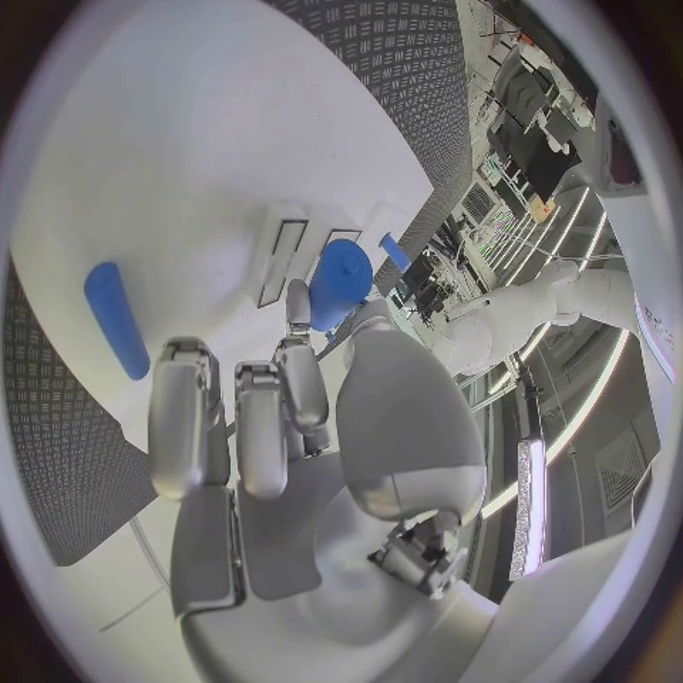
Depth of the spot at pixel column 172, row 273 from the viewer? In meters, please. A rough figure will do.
Roughly 0.07 m.

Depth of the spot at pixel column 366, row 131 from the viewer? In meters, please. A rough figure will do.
Roughly 0.09 m.

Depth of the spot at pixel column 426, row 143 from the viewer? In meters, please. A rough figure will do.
Roughly 0.13 m.

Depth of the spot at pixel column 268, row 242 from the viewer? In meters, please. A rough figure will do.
Roughly 0.09 m.

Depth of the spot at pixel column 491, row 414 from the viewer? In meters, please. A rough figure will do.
Roughly 1.49 m.

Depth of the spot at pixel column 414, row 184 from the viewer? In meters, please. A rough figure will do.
Roughly 0.18 m.

